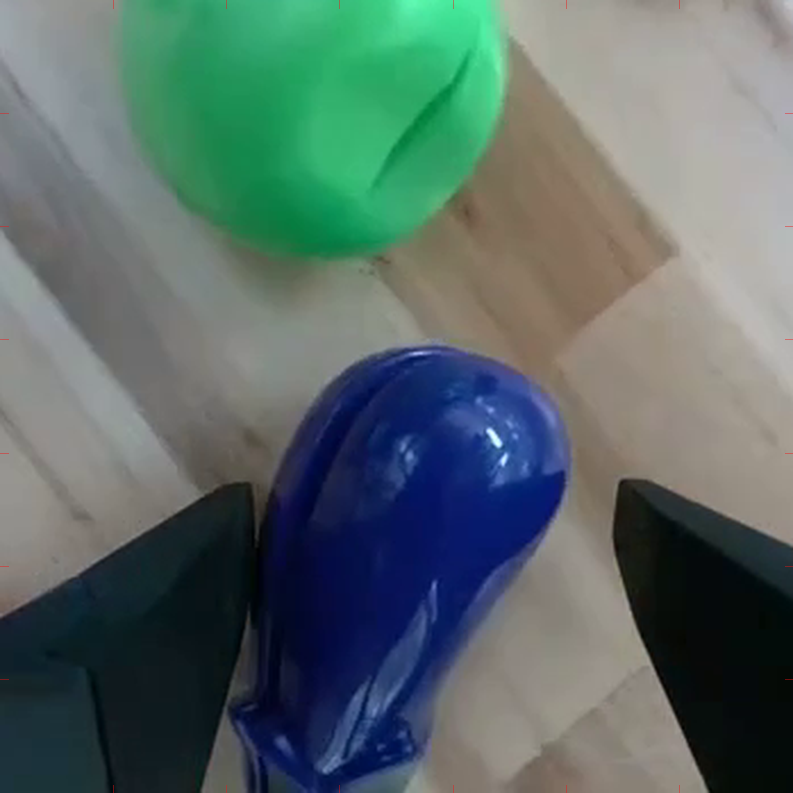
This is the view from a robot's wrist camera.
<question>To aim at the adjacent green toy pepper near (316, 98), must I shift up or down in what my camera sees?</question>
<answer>up</answer>
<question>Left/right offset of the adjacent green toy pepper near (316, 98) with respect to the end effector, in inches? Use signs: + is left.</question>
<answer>0.7</answer>
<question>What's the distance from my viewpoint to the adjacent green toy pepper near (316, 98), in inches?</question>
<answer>3.2</answer>
